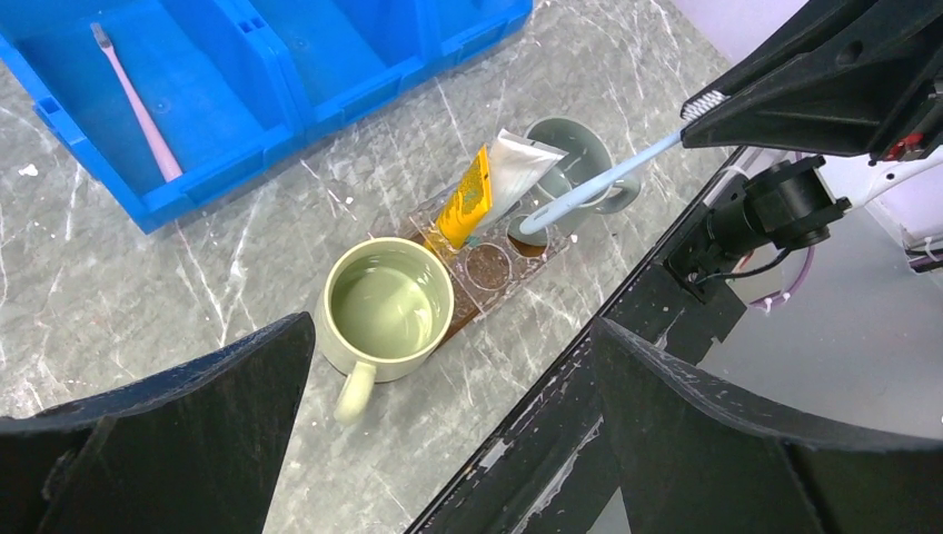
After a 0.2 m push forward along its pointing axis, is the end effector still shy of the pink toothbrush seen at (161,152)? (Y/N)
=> Y.
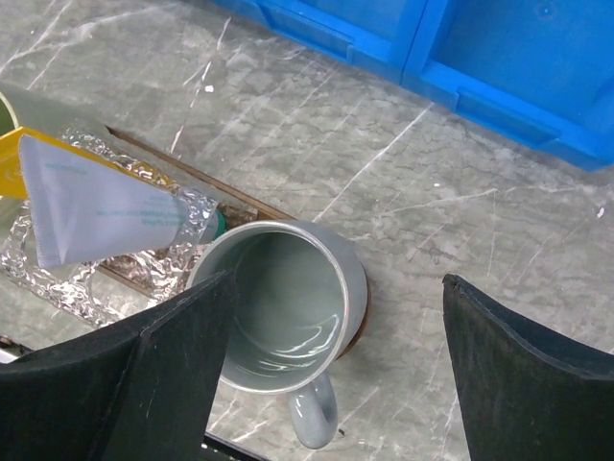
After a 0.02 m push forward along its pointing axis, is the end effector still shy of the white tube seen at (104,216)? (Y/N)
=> Y.
